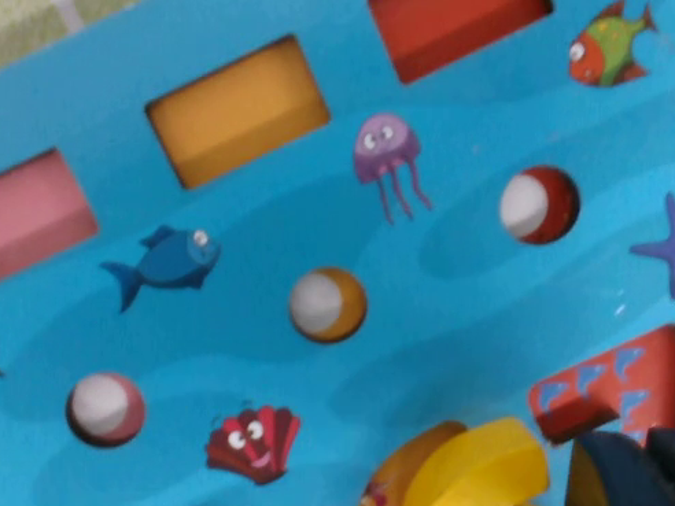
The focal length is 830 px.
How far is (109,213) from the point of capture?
123mm

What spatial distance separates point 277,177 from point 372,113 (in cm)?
1.7

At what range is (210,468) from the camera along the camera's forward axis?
130 mm

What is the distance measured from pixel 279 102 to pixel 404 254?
0.03 meters

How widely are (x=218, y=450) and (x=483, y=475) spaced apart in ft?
0.13

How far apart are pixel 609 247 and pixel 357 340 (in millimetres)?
41

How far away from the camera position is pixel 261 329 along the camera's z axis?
0.13m

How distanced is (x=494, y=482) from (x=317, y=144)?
0.06 meters

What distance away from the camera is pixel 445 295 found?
12.9 centimetres

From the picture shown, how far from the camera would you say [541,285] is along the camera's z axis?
13.0 centimetres

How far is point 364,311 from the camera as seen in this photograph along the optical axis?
0.427 ft

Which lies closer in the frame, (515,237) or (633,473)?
(633,473)

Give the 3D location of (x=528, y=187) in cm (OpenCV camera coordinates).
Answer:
(3.0, -1.0, 13.1)

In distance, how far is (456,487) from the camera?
0.12 meters

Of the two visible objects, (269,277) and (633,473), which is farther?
(269,277)

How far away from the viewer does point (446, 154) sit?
0.13 metres

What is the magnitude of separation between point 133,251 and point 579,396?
2.93 inches

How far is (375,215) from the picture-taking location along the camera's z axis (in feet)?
0.41

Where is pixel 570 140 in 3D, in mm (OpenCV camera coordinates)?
(35, -17, 127)

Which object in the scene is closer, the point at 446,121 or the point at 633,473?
the point at 633,473

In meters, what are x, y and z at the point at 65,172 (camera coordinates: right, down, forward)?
(-0.040, -0.012, 0.124)
